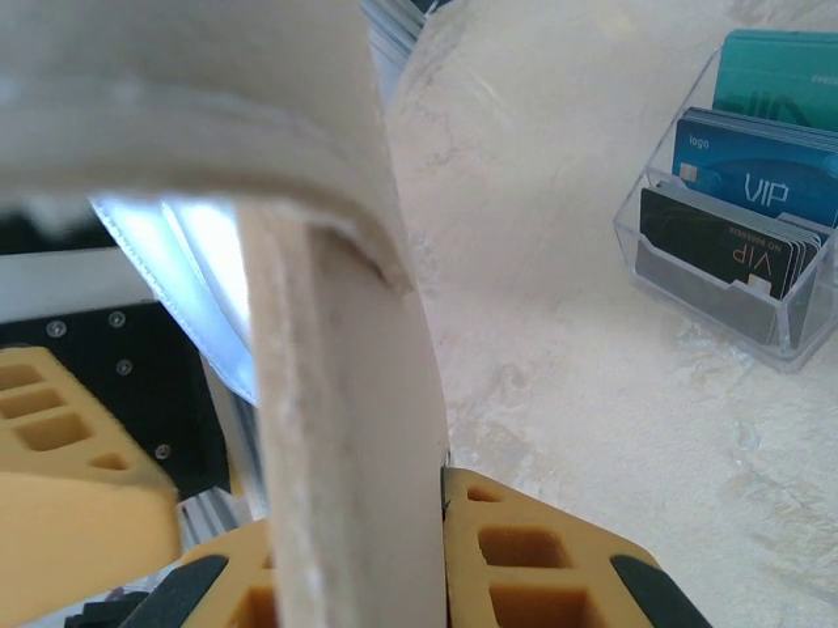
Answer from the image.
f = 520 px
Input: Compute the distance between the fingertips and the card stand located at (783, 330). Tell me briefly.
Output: Close to 20.2 cm.
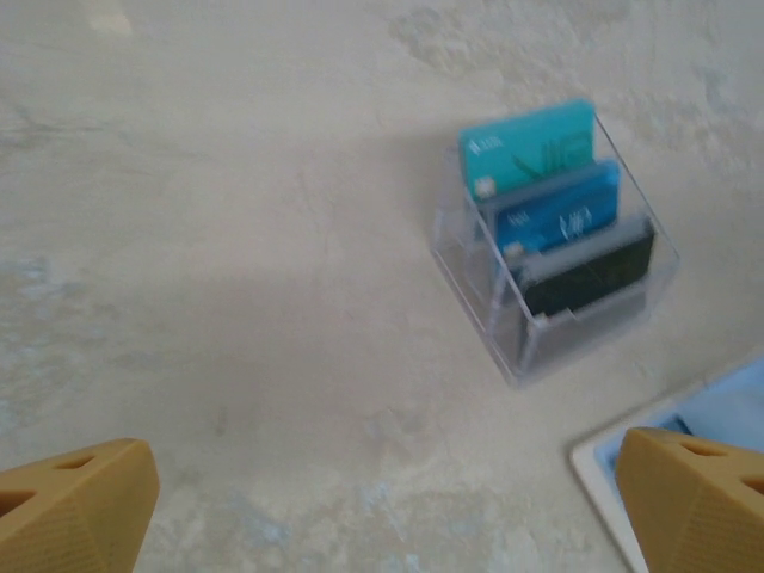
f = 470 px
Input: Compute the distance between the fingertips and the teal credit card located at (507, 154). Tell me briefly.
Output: Close to 19.3 cm.
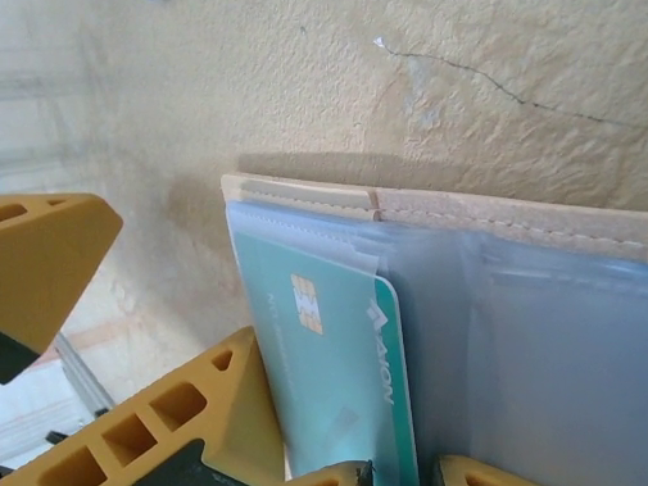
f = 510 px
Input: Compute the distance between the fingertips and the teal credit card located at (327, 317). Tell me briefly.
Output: Close to 3.4 cm.
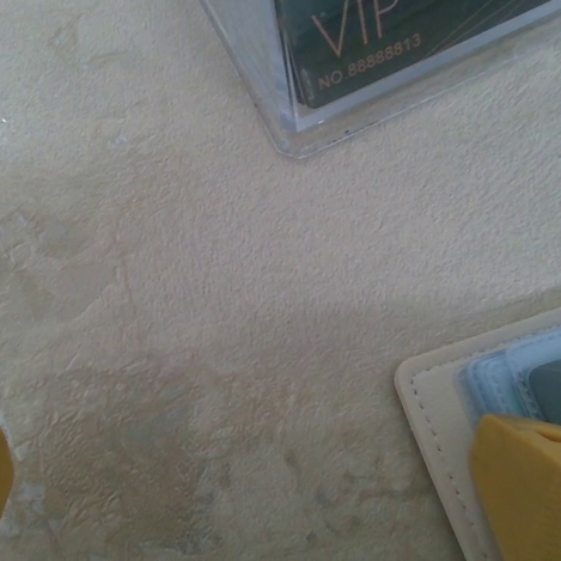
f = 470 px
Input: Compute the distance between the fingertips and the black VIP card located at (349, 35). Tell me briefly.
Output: Close to 8.7 cm.
